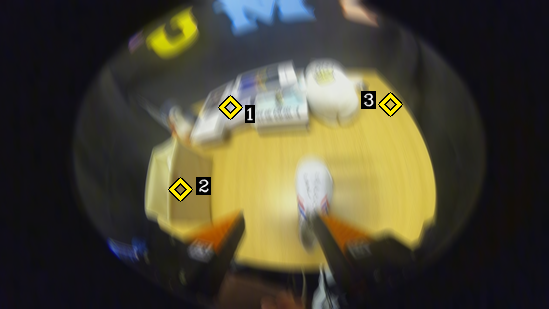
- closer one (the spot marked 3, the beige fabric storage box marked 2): beige fabric storage box marked 2
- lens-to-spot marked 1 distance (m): 0.486
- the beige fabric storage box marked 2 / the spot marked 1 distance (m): 0.376
